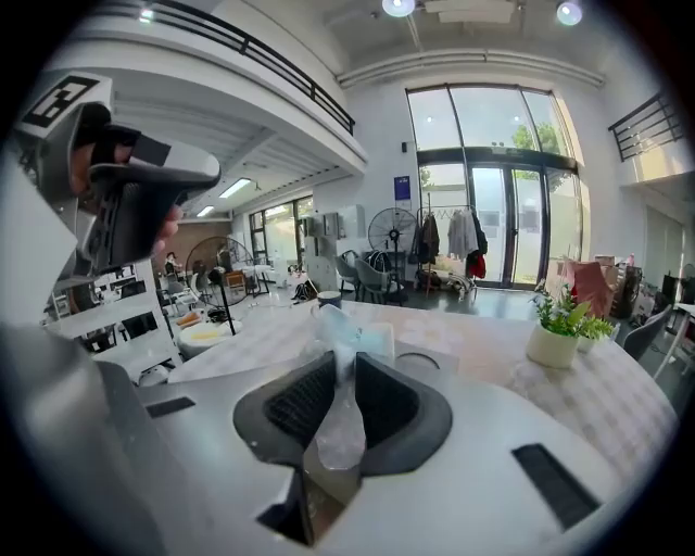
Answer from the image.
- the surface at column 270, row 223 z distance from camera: 4.92m
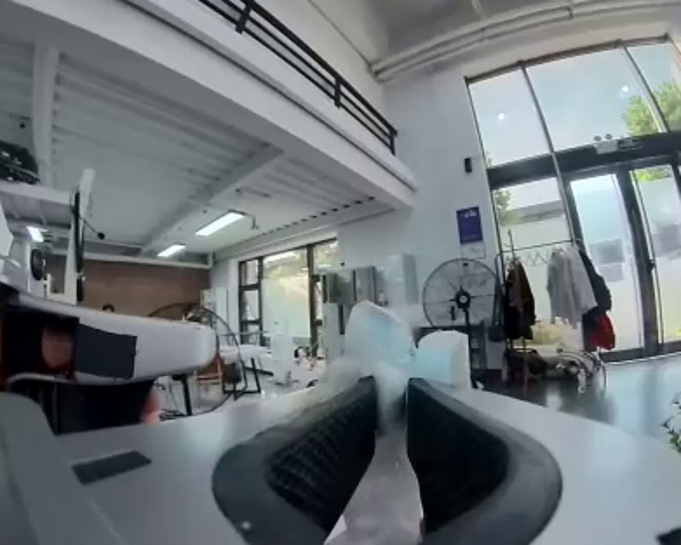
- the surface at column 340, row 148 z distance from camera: 2.32m
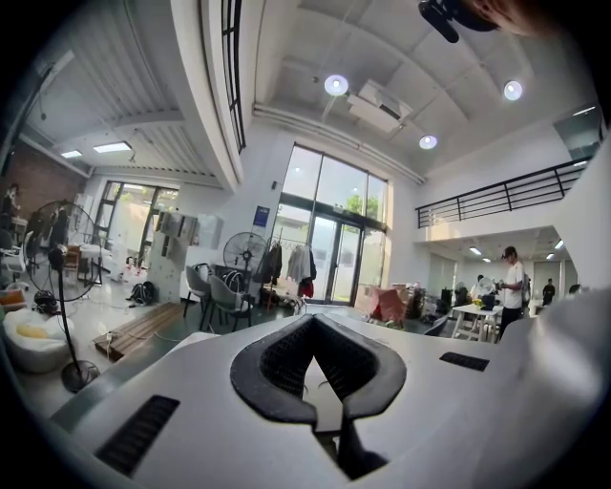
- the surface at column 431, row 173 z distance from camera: 4.03m
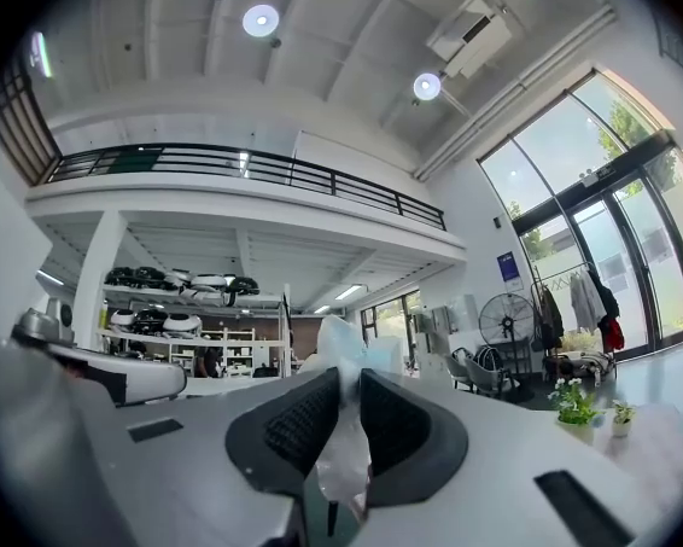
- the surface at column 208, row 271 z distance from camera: 3.37m
